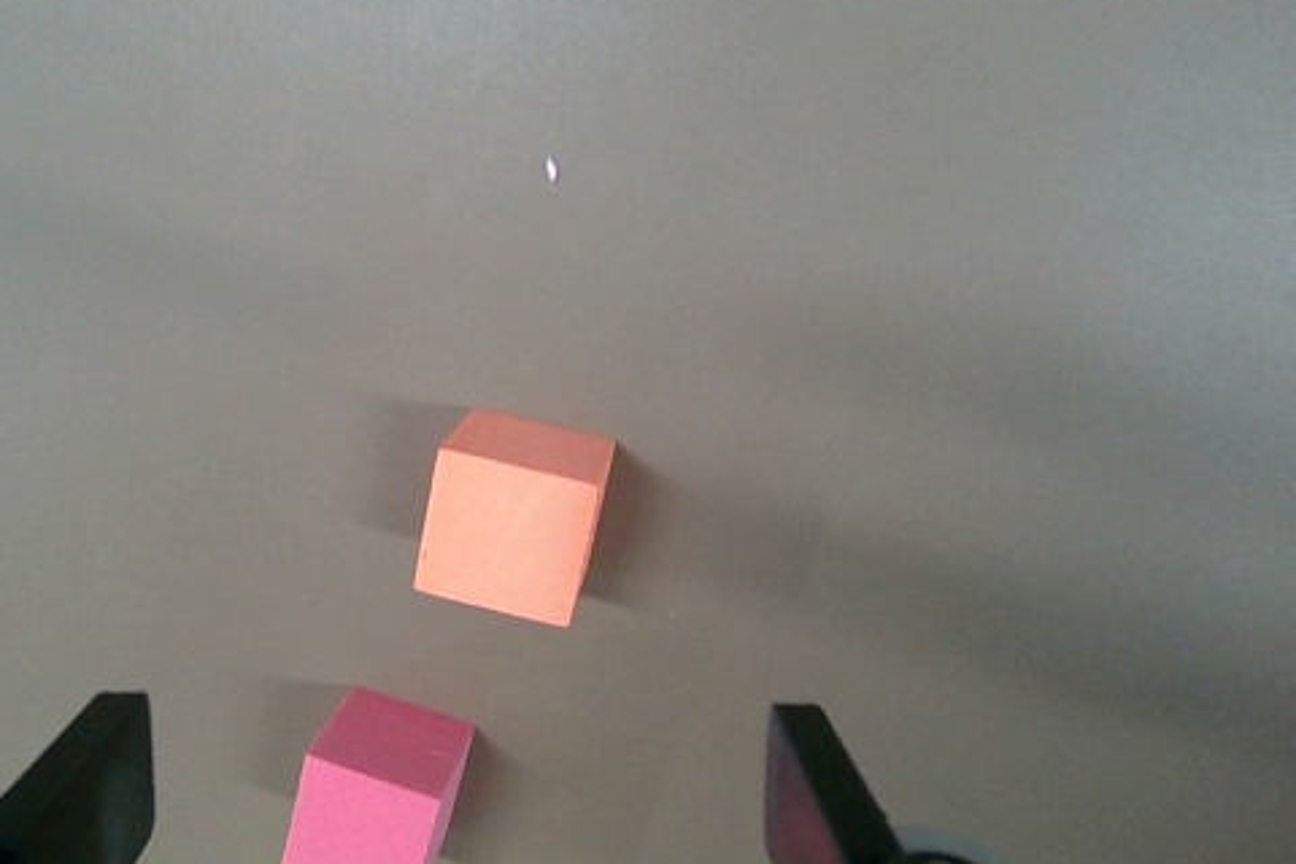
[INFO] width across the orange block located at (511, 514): 6 cm
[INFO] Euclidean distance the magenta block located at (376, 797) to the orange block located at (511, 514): 14 cm
